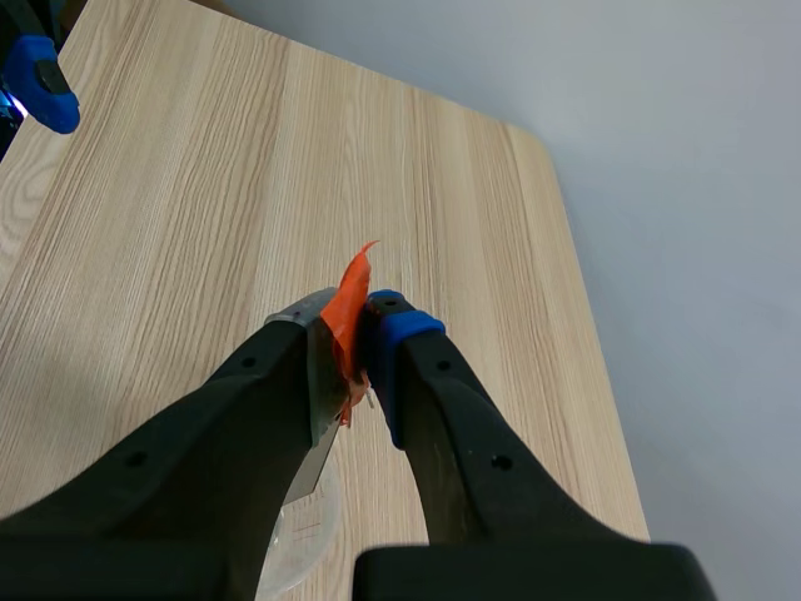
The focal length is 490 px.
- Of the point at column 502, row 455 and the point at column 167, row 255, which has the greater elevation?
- The point at column 502, row 455
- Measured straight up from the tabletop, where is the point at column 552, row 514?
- 13.0 inches
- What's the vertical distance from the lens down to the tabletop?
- 14.9 inches
